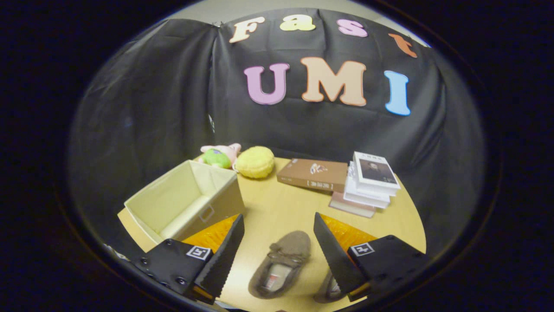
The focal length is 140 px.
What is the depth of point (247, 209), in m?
0.42
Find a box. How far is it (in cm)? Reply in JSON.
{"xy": [193, 197], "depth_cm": 42.3}
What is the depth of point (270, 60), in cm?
67.1
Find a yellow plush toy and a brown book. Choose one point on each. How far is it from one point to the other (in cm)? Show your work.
Yellow plush toy: at (254, 163), depth ~ 53.8 cm
Brown book: at (318, 174), depth ~ 51.0 cm
Offset across the image ~ 24.3 cm
Depth offset = 53.8 - 51.0 = 2.8 cm
Total distance = sqrt(offset across the image**2 + depth offset**2) = sqrt(24.3**2 + 2.8**2) = 24.5 cm
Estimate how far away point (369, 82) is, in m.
0.55
